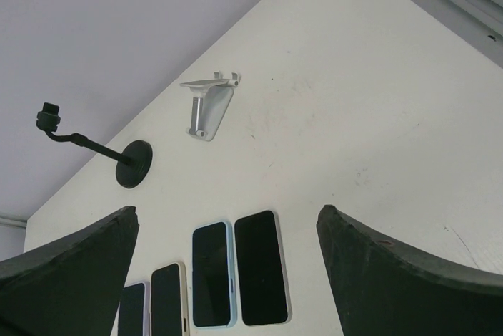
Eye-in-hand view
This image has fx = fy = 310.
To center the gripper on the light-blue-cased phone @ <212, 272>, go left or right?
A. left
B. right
A.
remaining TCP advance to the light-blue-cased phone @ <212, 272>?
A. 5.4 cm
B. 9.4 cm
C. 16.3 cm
B.
